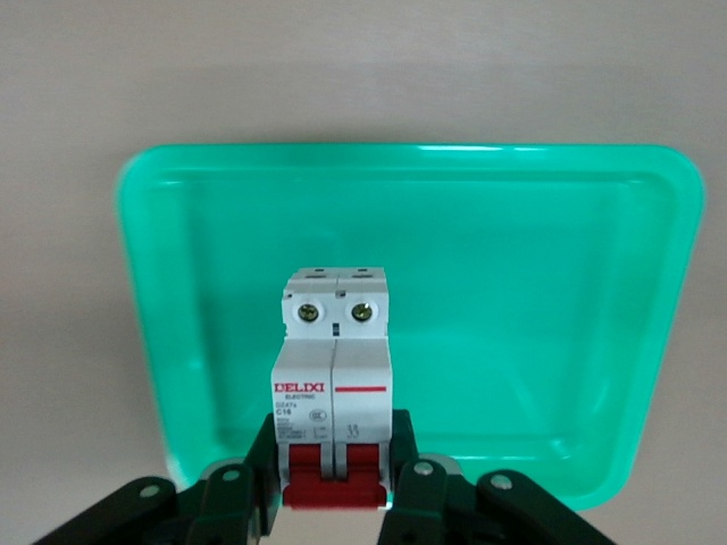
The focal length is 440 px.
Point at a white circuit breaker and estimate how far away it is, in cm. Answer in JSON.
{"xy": [332, 371], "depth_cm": 13.2}
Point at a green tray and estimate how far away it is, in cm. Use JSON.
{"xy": [536, 260], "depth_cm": 28.4}
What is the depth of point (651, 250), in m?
0.263
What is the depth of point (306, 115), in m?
0.258
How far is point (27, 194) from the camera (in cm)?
28.1
